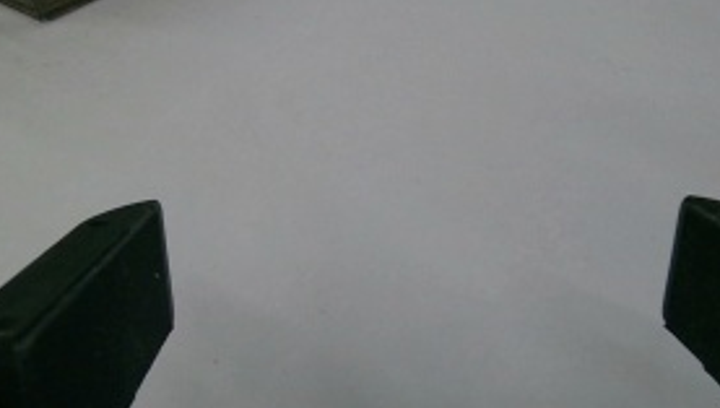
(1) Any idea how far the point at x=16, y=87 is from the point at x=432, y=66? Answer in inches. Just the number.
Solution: 6.1
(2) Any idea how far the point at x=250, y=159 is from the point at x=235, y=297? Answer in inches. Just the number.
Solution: 2.0
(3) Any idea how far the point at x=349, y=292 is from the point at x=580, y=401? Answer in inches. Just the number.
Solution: 2.3
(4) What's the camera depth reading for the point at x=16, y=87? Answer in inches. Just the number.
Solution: 8.0
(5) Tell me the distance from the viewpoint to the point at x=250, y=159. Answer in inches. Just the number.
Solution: 7.0
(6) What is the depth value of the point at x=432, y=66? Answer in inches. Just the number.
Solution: 8.5
